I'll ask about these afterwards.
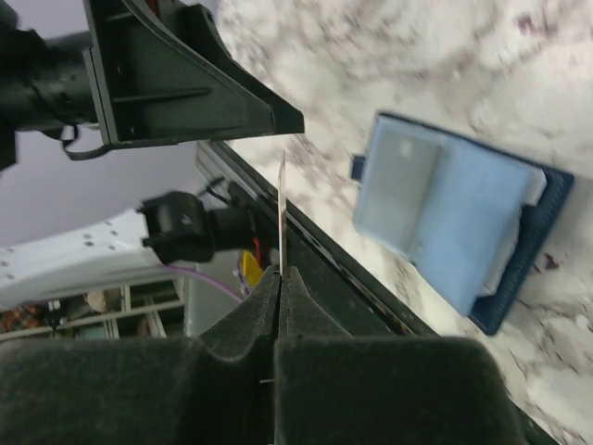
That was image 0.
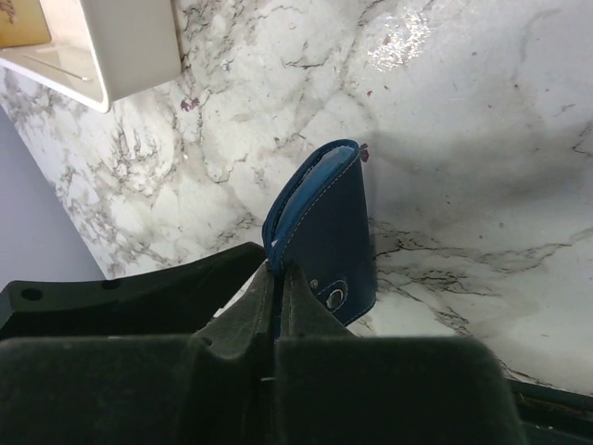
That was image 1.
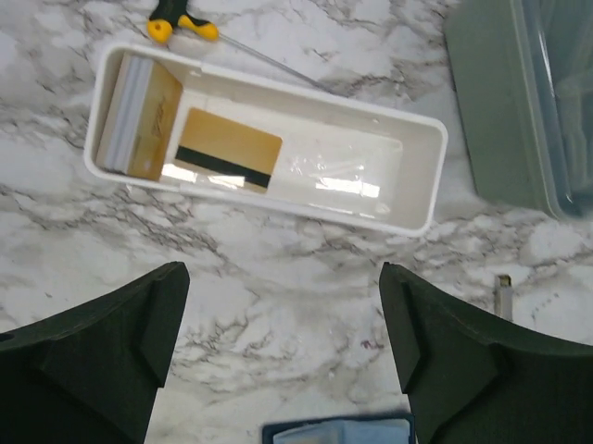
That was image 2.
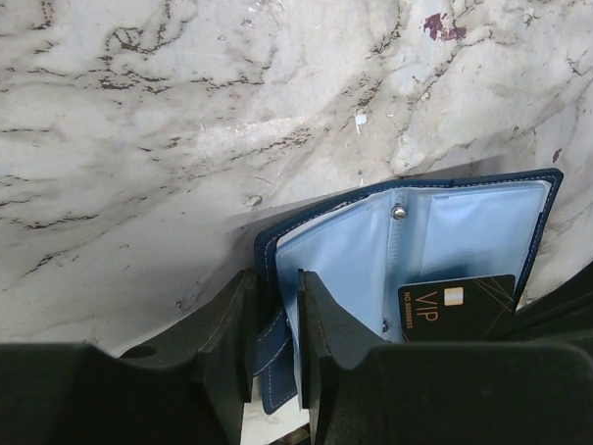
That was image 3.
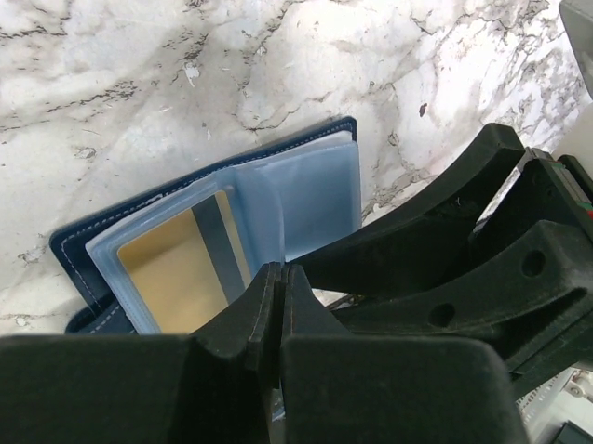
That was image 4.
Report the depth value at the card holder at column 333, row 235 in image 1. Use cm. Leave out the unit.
15.9

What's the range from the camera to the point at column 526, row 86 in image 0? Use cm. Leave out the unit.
20.4

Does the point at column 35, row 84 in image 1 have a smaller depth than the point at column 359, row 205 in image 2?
no

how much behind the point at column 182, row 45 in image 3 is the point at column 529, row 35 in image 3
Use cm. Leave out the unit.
7.7

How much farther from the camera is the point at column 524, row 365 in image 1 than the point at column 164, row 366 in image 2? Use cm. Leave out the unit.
6.0

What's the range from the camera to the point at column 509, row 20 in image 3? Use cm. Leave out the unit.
17.1

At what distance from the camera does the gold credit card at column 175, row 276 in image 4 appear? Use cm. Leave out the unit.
16.7

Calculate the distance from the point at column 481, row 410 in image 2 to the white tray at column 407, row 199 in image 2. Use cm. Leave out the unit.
27.9

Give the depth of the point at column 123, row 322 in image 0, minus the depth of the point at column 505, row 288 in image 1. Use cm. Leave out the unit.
245.5

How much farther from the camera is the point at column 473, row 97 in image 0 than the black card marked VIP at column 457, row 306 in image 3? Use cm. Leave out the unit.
4.3

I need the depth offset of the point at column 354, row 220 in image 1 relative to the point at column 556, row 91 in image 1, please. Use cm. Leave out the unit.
4.4

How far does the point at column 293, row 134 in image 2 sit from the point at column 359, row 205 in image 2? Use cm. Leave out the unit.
9.2

